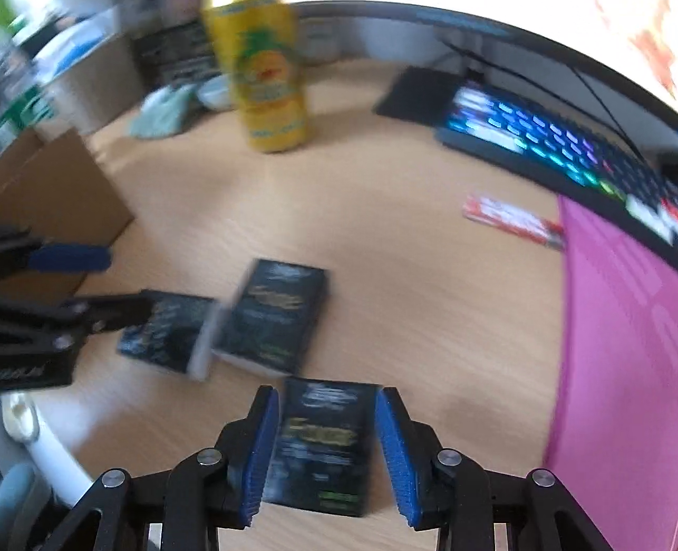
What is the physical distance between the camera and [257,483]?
7.2cm

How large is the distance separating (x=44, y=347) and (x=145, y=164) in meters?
0.302

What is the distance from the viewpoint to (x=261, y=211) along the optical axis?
0.238 m

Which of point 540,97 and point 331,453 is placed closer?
point 331,453

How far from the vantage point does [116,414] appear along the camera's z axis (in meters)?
0.156

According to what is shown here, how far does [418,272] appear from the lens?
0.197 metres

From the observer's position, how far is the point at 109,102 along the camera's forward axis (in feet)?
1.320

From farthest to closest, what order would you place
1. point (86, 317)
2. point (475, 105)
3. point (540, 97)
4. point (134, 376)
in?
point (540, 97) → point (475, 105) → point (134, 376) → point (86, 317)

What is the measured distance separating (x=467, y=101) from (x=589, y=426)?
0.290m

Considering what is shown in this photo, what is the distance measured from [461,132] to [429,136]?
3.8 centimetres

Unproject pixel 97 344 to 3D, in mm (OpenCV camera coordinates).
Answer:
(-176, 45, 185)

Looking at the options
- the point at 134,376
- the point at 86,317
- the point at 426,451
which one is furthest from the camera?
the point at 134,376

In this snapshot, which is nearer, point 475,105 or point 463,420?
point 463,420

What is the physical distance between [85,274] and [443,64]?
516 millimetres

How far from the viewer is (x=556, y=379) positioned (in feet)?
0.495

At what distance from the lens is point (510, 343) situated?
167 mm

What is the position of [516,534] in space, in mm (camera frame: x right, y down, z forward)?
(47, 63, 53)

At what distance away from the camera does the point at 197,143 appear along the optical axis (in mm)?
314

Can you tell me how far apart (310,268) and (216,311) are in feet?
0.188

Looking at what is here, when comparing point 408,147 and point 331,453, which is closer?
point 331,453

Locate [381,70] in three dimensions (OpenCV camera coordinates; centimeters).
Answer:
(6.2, -28.9, 38.8)

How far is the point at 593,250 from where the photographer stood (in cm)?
19.6

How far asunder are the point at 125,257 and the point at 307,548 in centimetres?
24.9
